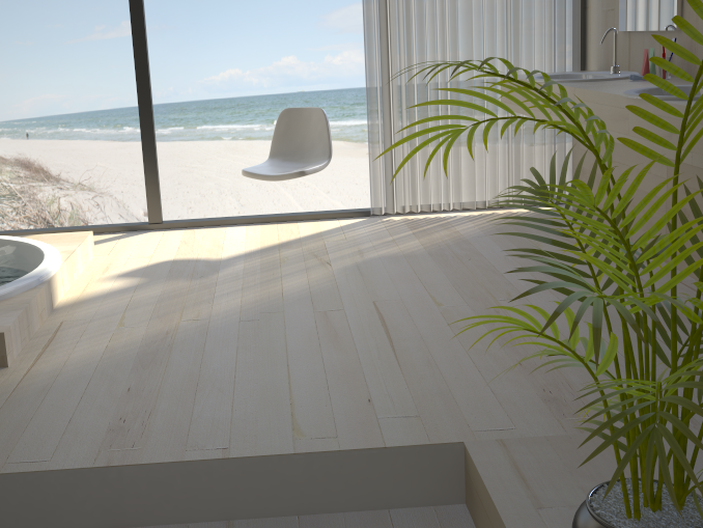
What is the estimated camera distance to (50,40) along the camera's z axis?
14185mm

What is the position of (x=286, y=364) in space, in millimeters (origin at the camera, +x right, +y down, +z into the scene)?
(-213, 328, 3012)

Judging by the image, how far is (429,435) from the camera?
2.46 metres

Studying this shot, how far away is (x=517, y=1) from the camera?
196 inches

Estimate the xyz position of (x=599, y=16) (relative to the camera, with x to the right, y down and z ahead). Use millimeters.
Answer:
(1327, -1328, 4940)

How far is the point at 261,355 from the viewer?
311 centimetres

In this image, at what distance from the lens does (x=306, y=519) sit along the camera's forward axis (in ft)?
7.87

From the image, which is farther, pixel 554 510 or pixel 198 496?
pixel 198 496

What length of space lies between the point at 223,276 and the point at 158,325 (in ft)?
2.31

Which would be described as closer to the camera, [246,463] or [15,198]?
[246,463]

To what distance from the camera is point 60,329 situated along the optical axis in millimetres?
3469

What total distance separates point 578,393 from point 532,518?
0.73 m

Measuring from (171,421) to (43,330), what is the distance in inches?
43.7

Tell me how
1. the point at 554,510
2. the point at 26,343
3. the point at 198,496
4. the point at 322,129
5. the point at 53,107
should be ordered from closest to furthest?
the point at 554,510 → the point at 198,496 → the point at 26,343 → the point at 322,129 → the point at 53,107

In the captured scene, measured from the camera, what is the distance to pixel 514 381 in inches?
110

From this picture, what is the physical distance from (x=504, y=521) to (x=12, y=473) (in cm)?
123

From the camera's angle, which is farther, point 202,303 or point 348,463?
point 202,303

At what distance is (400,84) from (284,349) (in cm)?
232

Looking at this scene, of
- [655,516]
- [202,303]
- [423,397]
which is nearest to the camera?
[655,516]

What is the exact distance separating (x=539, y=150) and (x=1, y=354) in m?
3.24

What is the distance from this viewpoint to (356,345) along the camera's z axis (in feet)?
10.4

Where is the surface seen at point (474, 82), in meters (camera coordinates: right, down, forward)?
(0.68, -1.01, 5.10)

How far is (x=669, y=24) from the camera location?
4.07 metres
